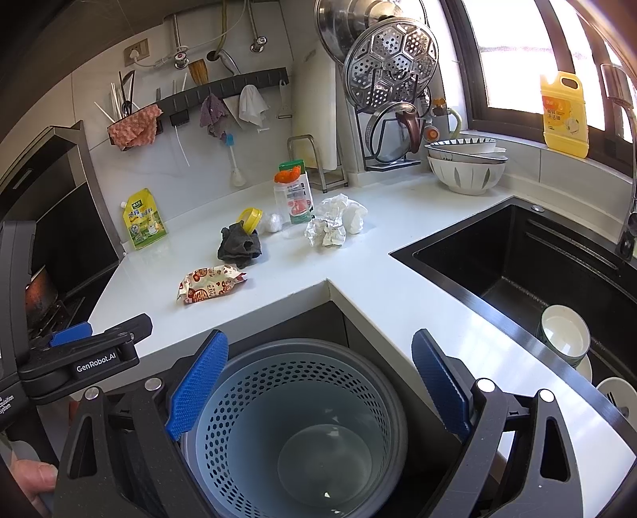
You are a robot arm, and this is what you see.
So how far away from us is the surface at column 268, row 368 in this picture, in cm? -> Somewhere near 33.8 cm.
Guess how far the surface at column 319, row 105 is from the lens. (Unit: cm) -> 53.4 cm, roughly.
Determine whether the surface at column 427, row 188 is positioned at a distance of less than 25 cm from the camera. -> No.
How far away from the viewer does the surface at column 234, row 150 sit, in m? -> 0.692 m.
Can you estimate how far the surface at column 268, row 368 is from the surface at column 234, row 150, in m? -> Estimated: 0.673 m.
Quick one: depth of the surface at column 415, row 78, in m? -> About 0.469 m.
